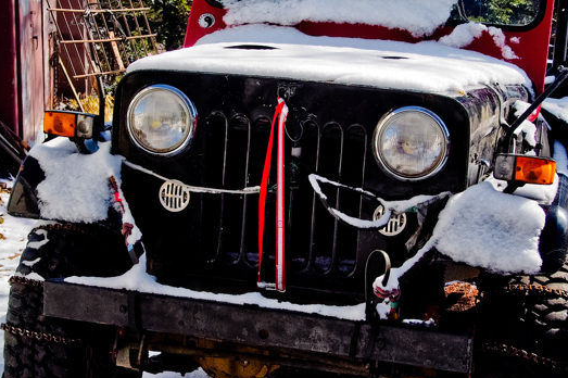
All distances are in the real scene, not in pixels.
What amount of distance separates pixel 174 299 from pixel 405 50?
1.69 meters

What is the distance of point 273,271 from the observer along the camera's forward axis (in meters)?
3.01

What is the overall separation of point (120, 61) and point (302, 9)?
8.33 metres

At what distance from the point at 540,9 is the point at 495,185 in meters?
1.57

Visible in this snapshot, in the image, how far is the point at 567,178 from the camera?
349 cm

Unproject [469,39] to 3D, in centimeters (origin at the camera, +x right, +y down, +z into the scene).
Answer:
(87, -70, 404)

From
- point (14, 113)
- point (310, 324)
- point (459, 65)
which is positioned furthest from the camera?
point (14, 113)

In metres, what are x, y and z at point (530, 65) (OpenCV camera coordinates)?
(1.17, -0.58, 4.08)

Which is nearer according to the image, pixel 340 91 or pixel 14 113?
pixel 340 91

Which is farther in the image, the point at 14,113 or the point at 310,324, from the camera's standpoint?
the point at 14,113

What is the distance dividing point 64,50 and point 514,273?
27.9 feet

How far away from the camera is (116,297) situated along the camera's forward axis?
290 centimetres

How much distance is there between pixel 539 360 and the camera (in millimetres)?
2827

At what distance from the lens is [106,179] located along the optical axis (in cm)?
312

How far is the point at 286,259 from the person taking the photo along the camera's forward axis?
2.93m

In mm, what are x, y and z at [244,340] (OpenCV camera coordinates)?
(-128, 495, 2819)

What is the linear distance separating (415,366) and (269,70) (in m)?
1.12

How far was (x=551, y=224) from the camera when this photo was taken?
110 inches

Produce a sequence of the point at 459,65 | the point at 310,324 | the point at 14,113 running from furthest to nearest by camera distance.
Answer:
the point at 14,113, the point at 459,65, the point at 310,324

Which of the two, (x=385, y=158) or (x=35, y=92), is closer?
(x=385, y=158)

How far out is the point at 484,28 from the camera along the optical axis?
407cm

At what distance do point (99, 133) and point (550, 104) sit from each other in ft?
7.32

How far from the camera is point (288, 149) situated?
2952mm
